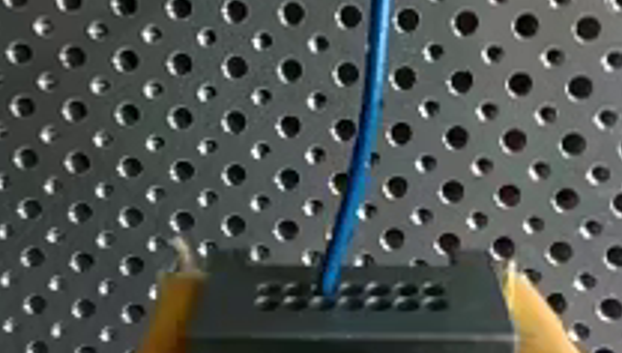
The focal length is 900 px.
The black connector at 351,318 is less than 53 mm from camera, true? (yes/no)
no

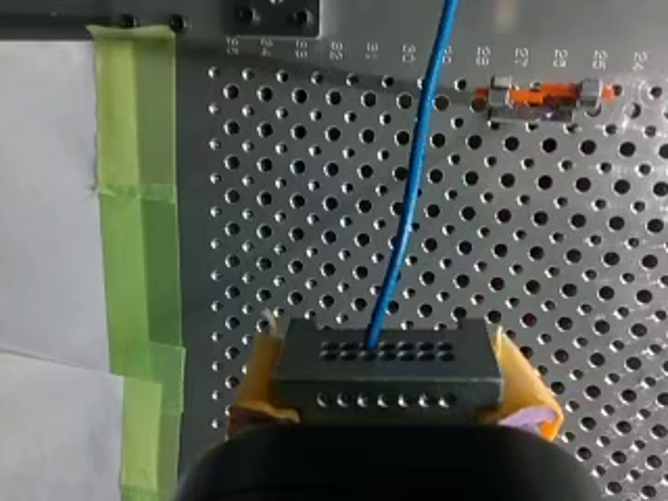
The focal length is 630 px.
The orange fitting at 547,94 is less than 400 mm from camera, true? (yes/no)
yes

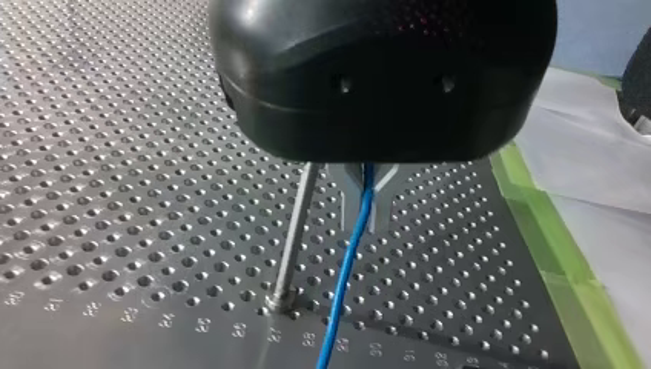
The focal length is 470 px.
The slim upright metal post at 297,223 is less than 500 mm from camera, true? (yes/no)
yes

